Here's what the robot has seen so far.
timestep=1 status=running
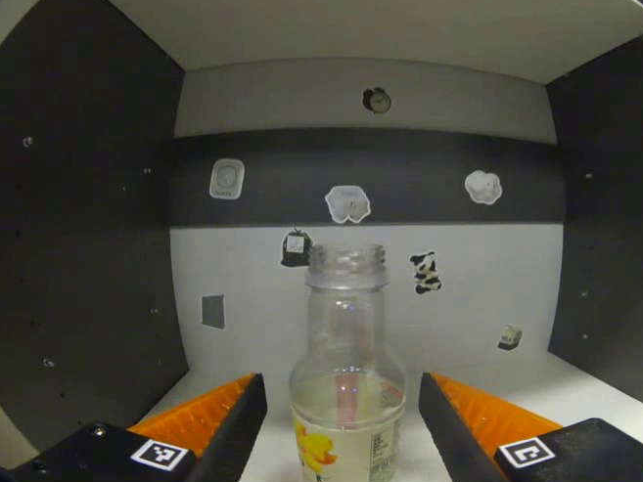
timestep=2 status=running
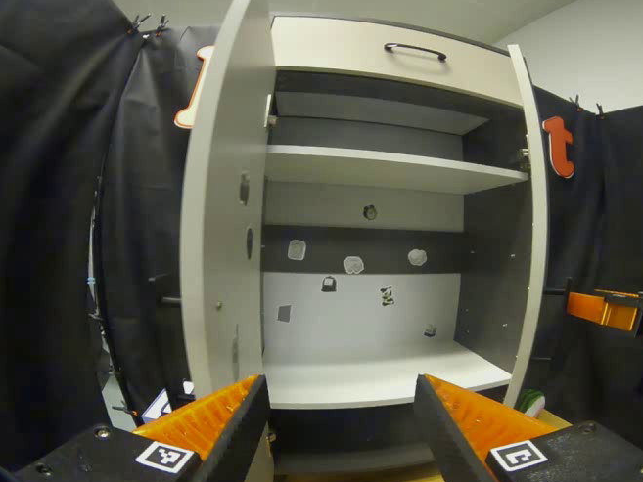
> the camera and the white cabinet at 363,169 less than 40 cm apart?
No
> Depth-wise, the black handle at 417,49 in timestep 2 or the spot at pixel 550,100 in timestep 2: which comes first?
Comparing the black handle at 417,49 in timestep 2 with the spot at pixel 550,100 in timestep 2, the nearer to the camera is the black handle at 417,49 in timestep 2.
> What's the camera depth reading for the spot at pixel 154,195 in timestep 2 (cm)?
The spot at pixel 154,195 in timestep 2 lies at roughly 69.9 cm from the camera.
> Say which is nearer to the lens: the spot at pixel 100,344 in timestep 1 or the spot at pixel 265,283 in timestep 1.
Comparing how far the spot at pixel 100,344 in timestep 1 and the spot at pixel 265,283 in timestep 1 are from the camera, the nearer is the spot at pixel 100,344 in timestep 1.
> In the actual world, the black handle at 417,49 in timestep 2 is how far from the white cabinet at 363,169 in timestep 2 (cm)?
The direct distance between the black handle at 417,49 in timestep 2 and the white cabinet at 363,169 in timestep 2 works out to 27.6 cm.
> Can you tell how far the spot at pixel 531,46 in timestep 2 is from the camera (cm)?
The spot at pixel 531,46 in timestep 2 sits 141.4 cm from the camera.
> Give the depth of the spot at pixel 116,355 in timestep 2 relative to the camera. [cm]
In camera coordinates, the spot at pixel 116,355 in timestep 2 has a depth of 64.8 cm.
